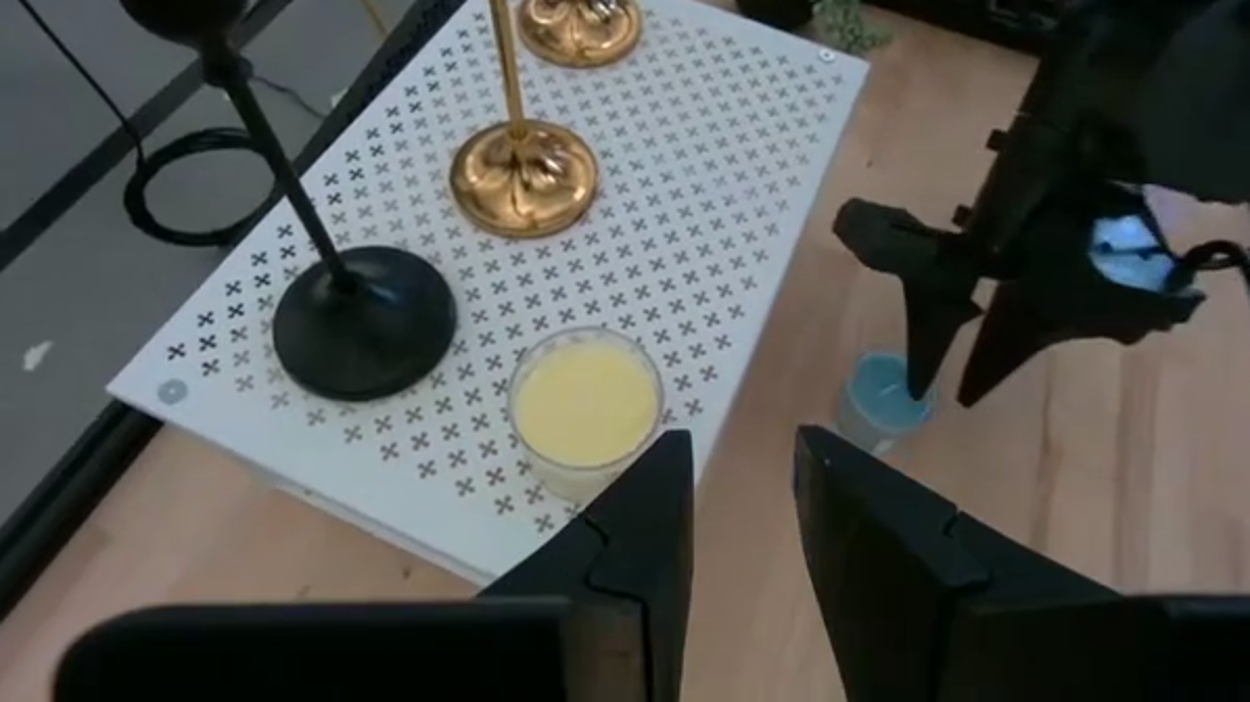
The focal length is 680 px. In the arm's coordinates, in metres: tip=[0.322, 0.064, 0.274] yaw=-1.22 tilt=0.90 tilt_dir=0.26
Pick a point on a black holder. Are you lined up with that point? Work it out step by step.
Black holder: pixel (345, 316)
Where the gripper would land if lowered vertically: (659, 604)
Gap right in the image ≈ -0.119 m
Gap up in the image ≈ 0.094 m
Image right, in the arm's axes = (cos(yaw), sin(yaw)) = (cos(-1.22), sin(-1.22)) = (0.344, -0.939)
Image up, in the arm's axes = (-sin(yaw), cos(yaw)) = (0.939, 0.344)
Move = gap right · image right + gap up · image up = -0.119 · (0.344, -0.939) + 0.094 · (0.939, 0.344) = (0.047, 0.144) m
Goal = tip + move = (0.322, 0.064) + (0.047, 0.144) = (0.369, 0.208) m
Length of the move = √(0.047² + 0.144²) = 0.151 m
Lined up (within 0.02 m)? 0.151 ≥ 0.02, so no
